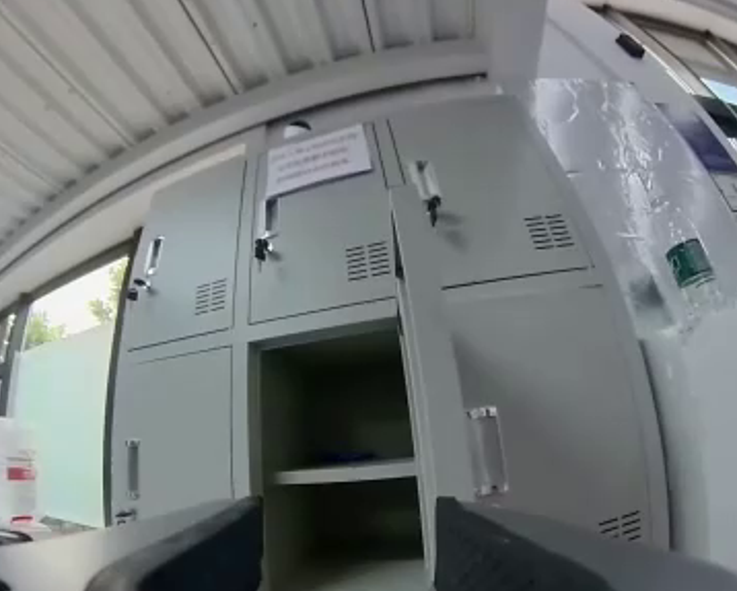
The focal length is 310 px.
**Question:** What's the depth of the point at <381, 285> in this frame? Give it in m. Answer in JSON.
**Answer:** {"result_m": 0.471}

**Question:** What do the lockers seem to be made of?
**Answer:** Painted metal

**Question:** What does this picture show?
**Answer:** It shows a bank of grey lockers seen from a low angle, with one lower compartment open and the two jaws of a gripper at the bottom of the view.

**Question:** Please verify whether the lens is less than 0.99 m from the point at <490, 270>. Answer in JSON.
**Answer:** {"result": true}

**Question:** Which is nearer in depth, the point at <383, 194> or the door seen at <439, 412>? Answer in JSON.
**Answer:** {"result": "door seen at <439, 412>"}

**Question:** Please report the distance between the lens and the point at <532, 456>. Give it in m. Answer in JSON.
**Answer:** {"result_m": 0.328}

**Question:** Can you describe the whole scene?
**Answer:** A set of grey lockers with handles and small vents stands under a ridged, light-coloured ceiling, with keys hanging from some of the locks and a paper notice on one of the upper doors. One lower compartment is open, showing a shelf inside. There is a window on the left, a clear bottle with a green label on the right, and dark gripper jaws along the bottom edge.

